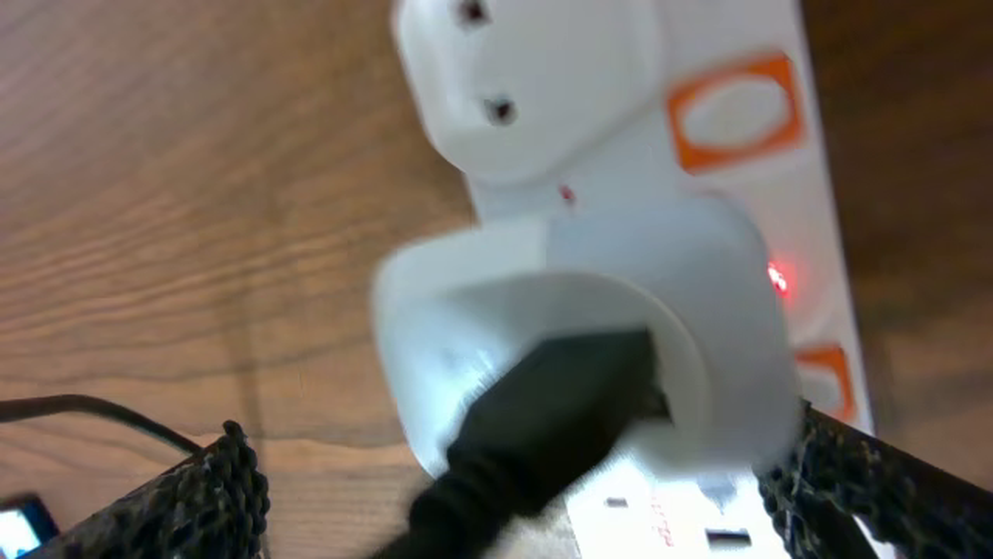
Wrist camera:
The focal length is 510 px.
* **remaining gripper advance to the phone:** 14.0 centimeters
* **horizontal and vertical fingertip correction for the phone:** 28.3 centimeters left, 19.5 centimeters down
